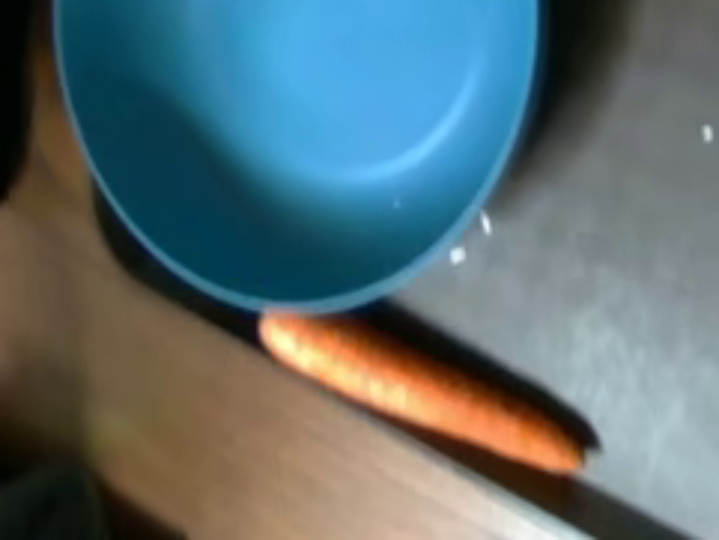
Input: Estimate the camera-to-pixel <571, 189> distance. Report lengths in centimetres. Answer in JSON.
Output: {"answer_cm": 33.5}
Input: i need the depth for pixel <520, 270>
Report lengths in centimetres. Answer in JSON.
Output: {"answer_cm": 35.2}
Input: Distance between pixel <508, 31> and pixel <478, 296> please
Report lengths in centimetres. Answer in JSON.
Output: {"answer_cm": 10.1}
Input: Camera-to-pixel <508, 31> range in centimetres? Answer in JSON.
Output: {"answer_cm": 31.8}
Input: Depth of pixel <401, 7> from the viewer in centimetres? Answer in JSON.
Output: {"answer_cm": 35.6}
